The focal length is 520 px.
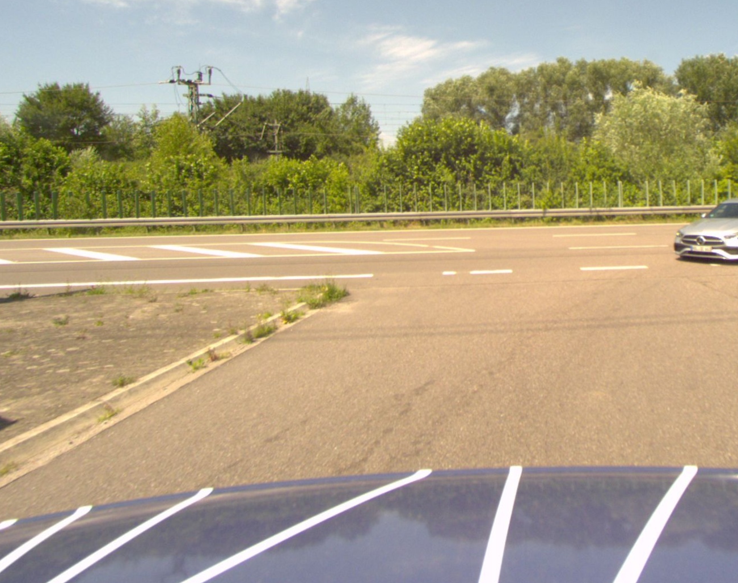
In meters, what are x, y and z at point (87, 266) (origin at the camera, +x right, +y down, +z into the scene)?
(-7.18, -0.84, 16.77)

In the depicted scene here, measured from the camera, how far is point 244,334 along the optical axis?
7.37 metres

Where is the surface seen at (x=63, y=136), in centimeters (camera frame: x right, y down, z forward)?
(-2860, -1569, 5951)

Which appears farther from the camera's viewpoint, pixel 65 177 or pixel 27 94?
pixel 27 94

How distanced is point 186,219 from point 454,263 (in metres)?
15.4

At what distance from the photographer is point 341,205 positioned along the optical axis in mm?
26489

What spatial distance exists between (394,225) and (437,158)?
3942 mm

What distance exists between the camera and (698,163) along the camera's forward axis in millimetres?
22794

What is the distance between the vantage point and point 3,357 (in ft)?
23.5

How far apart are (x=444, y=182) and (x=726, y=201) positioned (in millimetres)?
14441

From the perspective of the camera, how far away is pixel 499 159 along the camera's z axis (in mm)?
24490

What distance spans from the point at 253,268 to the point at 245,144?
46.3m

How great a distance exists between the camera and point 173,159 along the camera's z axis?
28247 mm

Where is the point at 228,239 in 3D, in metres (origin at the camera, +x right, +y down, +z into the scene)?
(-5.25, -2.22, 23.07)

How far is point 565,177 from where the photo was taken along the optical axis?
2395 cm

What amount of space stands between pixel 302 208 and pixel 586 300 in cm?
2030

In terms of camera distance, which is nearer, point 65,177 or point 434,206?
point 434,206

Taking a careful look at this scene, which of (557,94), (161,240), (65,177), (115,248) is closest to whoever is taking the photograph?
(115,248)

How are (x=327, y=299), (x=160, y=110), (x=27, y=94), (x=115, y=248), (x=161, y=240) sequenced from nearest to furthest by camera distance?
(x=327, y=299), (x=115, y=248), (x=161, y=240), (x=27, y=94), (x=160, y=110)

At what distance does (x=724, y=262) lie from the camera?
1075 cm

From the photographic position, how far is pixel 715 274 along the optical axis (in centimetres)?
950

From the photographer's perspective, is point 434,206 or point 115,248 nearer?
point 115,248

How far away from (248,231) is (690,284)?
19.9 meters
